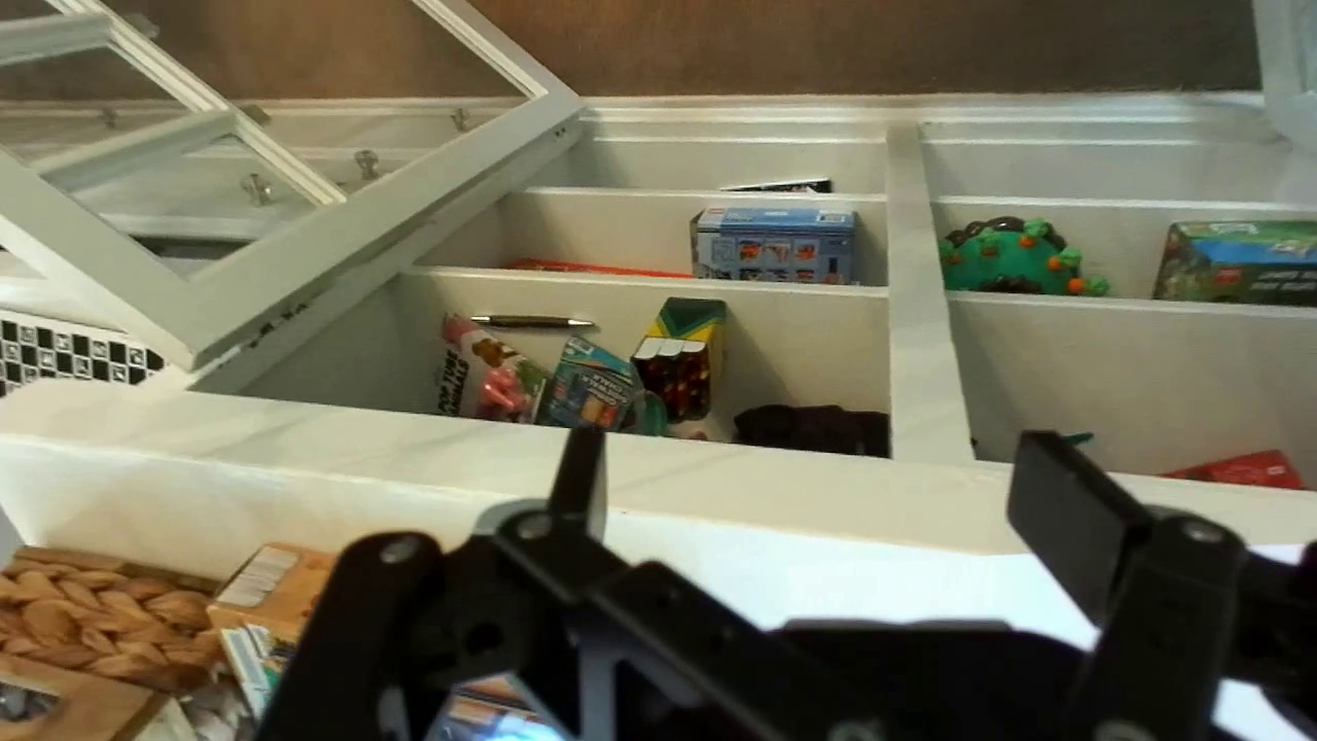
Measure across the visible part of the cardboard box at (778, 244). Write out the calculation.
Actual span: about 19.7 cm
Edge pixels: (693, 241), (853, 247)
Apparent span = sqrt((853 - 693)^2 + (247 - 241)^2) = 160 px
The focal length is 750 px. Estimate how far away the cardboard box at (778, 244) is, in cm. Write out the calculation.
Depth = focal length * actual span / apparent span = 750 * 19.7 / 160 = 92.3 cm
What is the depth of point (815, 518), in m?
0.36
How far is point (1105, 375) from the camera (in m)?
0.68
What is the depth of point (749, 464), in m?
0.40
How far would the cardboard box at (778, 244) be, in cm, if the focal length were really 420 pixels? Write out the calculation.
Depth = focal length * actual span / apparent span = 420 * 19.7 / 160 = 51.7 cm
